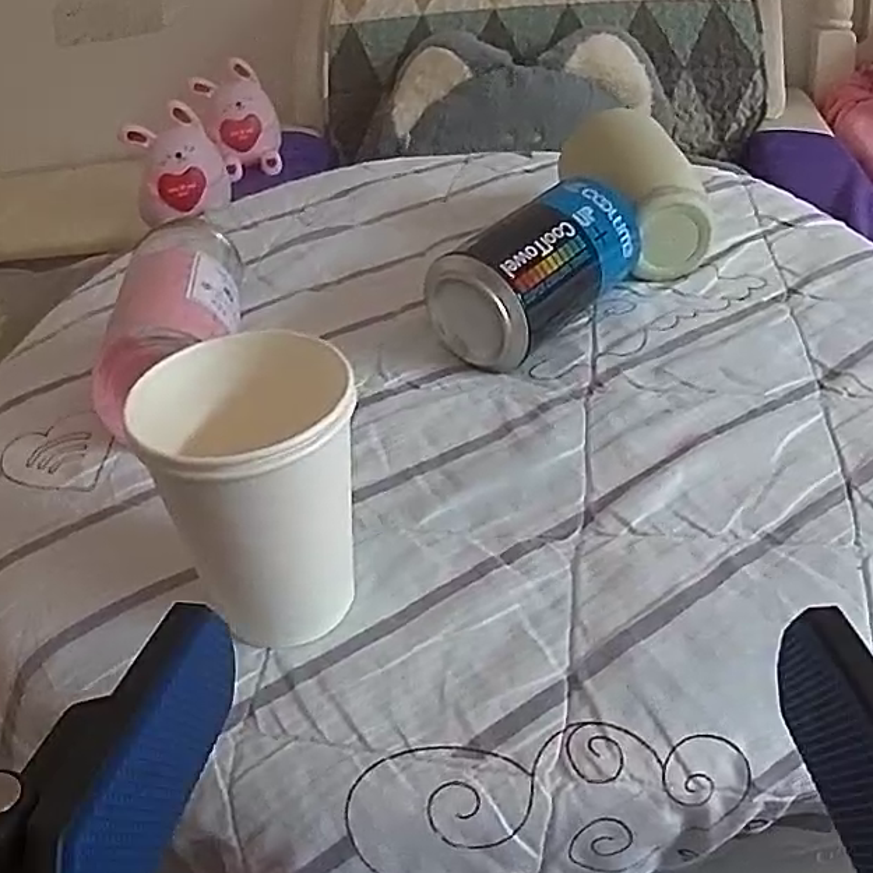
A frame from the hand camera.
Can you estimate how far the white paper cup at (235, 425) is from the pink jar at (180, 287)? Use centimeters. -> 14.6 centimeters
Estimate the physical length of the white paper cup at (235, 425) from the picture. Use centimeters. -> 10.5 centimeters
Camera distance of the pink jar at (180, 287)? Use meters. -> 0.389 meters
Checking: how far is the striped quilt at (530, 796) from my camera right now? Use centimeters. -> 24.5 centimeters
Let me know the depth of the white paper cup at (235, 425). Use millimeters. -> 274 millimeters
